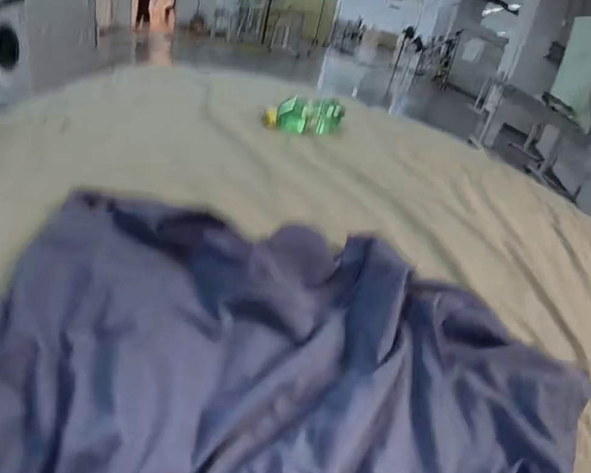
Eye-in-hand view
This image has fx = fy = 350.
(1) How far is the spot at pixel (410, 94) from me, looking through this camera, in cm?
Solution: 426.6 cm
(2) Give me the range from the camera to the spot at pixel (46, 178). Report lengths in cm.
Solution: 30.9 cm
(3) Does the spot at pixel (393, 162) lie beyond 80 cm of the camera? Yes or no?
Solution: no
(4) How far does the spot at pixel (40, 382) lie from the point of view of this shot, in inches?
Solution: 5.6 in
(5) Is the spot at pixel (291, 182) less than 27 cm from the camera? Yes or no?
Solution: no
